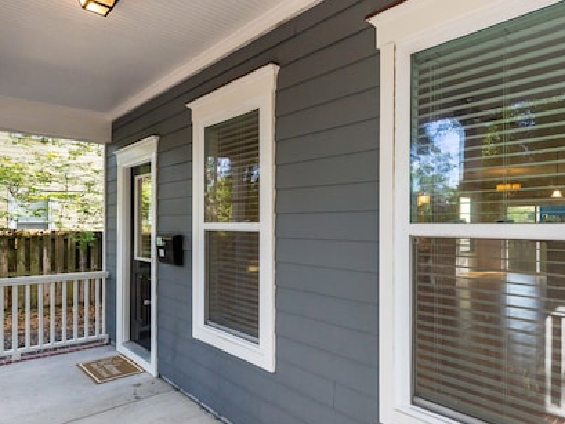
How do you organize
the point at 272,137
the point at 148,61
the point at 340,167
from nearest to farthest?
the point at 340,167 < the point at 272,137 < the point at 148,61

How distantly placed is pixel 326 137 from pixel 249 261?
43.3 inches

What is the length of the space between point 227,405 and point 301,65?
93.5 inches

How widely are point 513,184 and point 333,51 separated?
1.20 m

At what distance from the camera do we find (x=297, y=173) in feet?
7.83

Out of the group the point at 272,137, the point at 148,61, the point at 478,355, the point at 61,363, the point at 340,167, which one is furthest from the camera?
the point at 61,363

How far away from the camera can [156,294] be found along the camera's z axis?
13.2ft

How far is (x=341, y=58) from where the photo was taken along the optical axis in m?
2.13

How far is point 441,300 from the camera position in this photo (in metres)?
1.69

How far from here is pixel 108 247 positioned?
5.17 m

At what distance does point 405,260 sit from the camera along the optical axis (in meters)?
1.78

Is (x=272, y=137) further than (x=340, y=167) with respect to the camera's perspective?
Yes

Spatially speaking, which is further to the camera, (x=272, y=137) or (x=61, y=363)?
(x=61, y=363)

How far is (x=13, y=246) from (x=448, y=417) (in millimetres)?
6703

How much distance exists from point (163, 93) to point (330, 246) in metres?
2.57

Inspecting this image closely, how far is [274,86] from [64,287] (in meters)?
3.69

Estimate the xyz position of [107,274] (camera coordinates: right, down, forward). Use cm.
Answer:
(-208, 75, 510)

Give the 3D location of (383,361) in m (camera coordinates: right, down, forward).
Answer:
(0.47, 0.70, 1.83)

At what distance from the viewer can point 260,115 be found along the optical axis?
2.67 m

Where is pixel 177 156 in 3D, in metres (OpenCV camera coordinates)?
(-0.90, -0.48, 3.68)

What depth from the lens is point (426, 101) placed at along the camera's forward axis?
5.76 ft

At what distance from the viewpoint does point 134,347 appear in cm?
459
